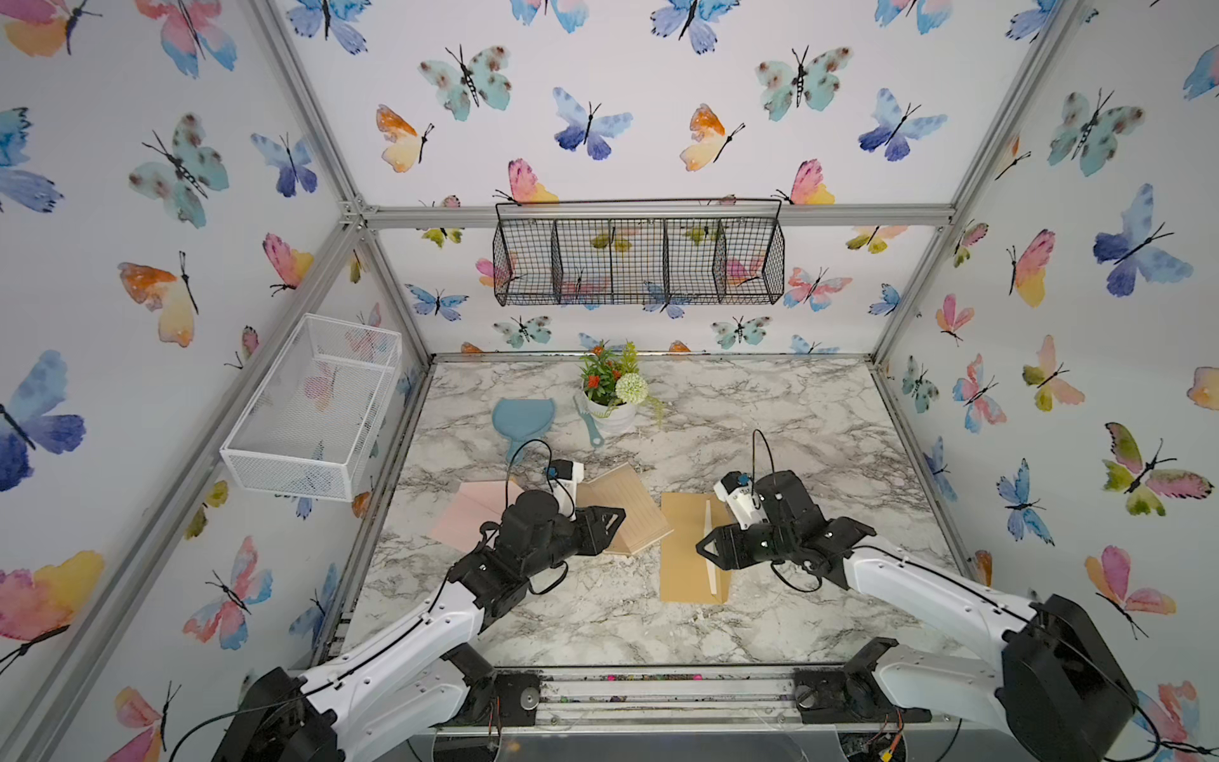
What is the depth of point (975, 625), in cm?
46.2
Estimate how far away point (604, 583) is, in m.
0.877
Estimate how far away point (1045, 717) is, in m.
0.412
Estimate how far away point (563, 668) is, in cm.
79.3
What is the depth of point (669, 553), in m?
0.911
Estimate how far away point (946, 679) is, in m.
0.549
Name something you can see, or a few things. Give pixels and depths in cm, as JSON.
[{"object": "white pot with flowers", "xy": [612, 386], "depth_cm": 97.3}, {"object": "aluminium front rail", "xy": [748, 696], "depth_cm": 76.7}]
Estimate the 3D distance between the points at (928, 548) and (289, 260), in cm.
126.5
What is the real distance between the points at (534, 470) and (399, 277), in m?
0.535
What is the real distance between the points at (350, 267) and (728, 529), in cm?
89.5
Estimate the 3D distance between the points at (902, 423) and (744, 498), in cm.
62.8
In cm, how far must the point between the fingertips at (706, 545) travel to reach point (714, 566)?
8.6
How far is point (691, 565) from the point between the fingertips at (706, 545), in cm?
8.7
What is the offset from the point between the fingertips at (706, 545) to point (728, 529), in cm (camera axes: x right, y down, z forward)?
1.9, -5.2, -9.4
